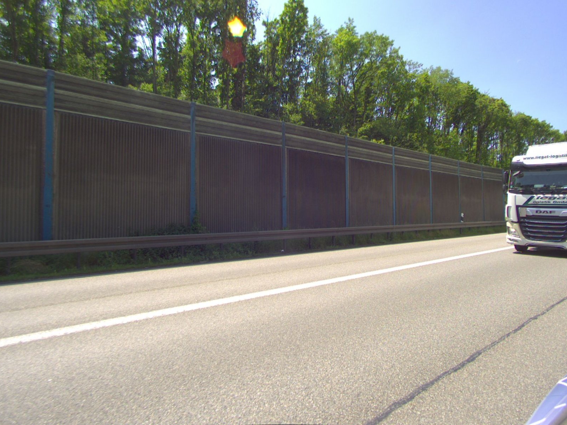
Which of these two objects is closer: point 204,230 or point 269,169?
point 204,230

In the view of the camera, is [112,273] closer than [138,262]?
Yes

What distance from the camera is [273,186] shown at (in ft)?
45.7

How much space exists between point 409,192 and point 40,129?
17553mm

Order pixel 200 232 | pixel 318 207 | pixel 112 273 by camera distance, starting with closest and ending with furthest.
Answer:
pixel 112 273
pixel 200 232
pixel 318 207

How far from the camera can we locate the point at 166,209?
11178 mm

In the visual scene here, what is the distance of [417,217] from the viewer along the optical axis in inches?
815

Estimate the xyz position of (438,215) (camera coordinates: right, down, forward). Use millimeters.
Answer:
(9884, 176, 22282)

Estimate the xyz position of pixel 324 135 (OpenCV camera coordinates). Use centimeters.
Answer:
(188, -337, 1600)

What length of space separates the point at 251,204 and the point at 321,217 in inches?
151

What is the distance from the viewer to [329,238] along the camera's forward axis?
577 inches

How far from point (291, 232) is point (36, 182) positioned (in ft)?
25.3

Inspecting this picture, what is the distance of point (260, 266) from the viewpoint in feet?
30.2

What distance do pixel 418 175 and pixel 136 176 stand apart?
637 inches

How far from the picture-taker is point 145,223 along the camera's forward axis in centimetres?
1078

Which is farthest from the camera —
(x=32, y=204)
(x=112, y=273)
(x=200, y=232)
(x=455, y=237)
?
(x=455, y=237)

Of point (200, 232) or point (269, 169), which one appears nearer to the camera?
point (200, 232)

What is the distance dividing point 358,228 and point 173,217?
7749mm

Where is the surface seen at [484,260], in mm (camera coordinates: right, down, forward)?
(5889, 1367, 10254)

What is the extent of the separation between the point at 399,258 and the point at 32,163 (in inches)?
408

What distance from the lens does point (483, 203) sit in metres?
26.6

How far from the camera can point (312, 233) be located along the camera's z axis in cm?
1342

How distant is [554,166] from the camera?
1152 cm
